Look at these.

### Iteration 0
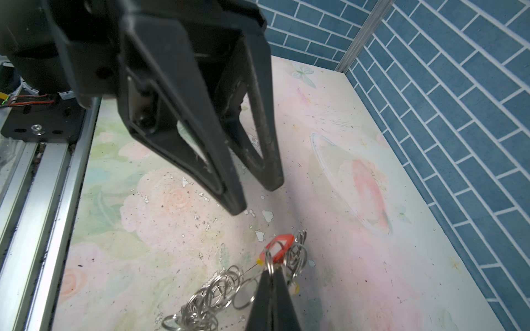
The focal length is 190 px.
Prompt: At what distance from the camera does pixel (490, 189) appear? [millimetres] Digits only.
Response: 415

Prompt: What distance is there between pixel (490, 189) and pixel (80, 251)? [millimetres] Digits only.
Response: 738

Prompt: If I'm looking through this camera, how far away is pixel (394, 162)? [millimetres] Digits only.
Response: 541


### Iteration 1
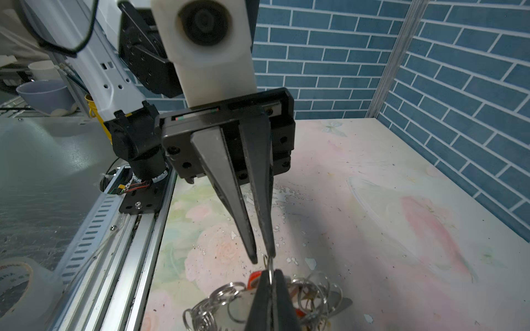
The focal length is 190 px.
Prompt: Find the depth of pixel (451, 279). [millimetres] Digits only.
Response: 313

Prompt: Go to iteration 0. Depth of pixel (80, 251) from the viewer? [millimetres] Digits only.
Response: 211

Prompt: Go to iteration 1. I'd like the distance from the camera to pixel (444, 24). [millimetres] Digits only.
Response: 529

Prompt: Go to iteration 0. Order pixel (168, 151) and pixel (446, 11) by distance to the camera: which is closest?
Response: pixel (168, 151)

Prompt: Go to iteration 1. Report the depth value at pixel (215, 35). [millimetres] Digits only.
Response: 71

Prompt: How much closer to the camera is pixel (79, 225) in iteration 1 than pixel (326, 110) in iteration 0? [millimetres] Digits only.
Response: 214

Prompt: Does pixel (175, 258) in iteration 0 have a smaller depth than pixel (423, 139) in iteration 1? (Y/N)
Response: Y

